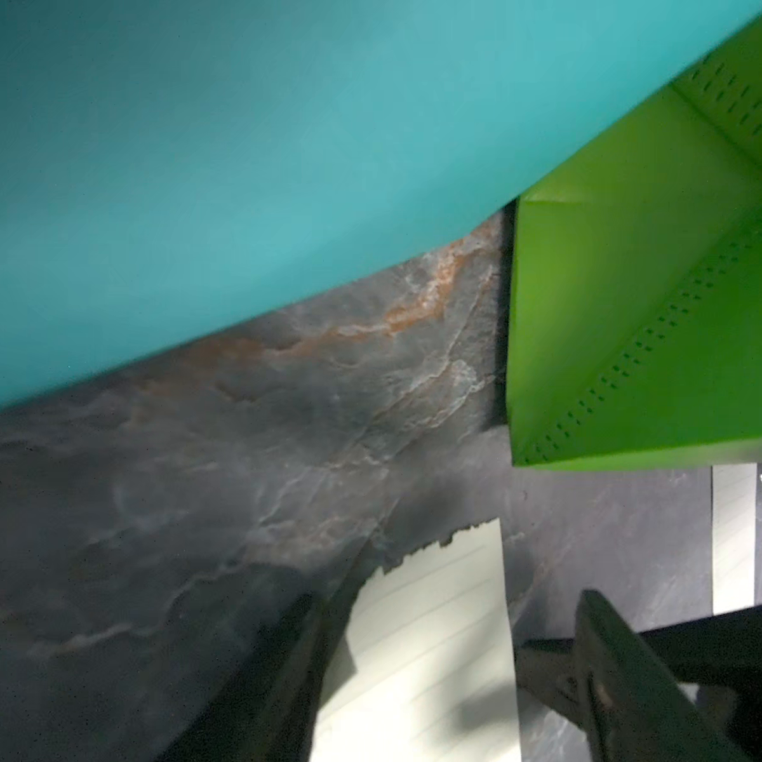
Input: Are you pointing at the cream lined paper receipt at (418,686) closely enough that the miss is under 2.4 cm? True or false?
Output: false
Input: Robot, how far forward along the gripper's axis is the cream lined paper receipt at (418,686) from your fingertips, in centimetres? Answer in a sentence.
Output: In the pointing direction, the distance still to close between the jaws and the cream lined paper receipt at (418,686) is 0.6 cm.
